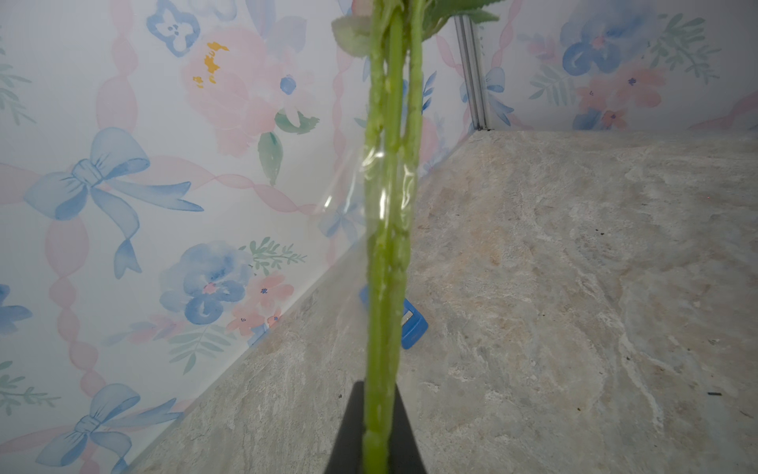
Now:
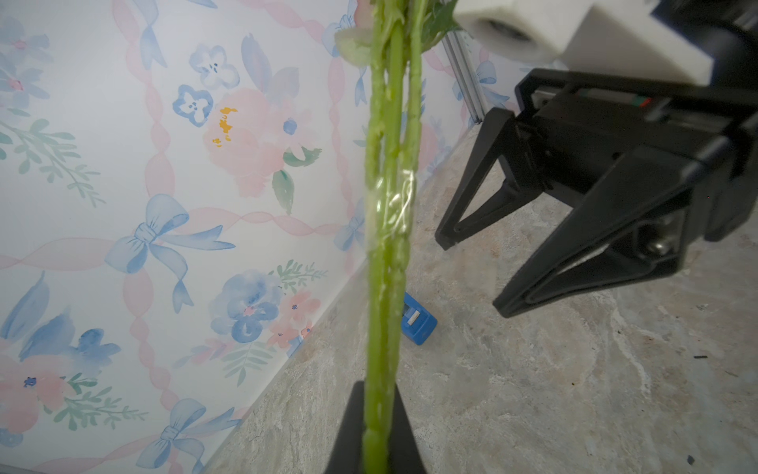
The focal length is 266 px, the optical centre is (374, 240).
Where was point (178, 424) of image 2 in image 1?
[100, 413]
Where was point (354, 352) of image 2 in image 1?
[329, 348]
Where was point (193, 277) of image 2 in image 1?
[145, 238]
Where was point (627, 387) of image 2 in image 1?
[638, 418]
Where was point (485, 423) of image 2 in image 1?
[479, 444]
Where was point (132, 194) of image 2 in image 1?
[75, 120]
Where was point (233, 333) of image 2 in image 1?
[187, 312]
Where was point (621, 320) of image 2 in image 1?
[630, 346]
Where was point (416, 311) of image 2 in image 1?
[408, 311]
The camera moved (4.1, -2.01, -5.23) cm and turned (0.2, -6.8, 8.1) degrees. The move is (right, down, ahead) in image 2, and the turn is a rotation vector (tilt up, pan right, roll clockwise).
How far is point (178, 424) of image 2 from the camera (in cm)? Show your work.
Match in image 1: (100, 413)
Lens distortion: small, but non-square pixels can throw off triangulation
Estimated depth ≈ 53.4 cm
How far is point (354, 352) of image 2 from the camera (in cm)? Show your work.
Match in image 1: (329, 348)
Lens distortion: small, but non-square pixels can throw off triangulation
Estimated depth ≈ 51.6 cm
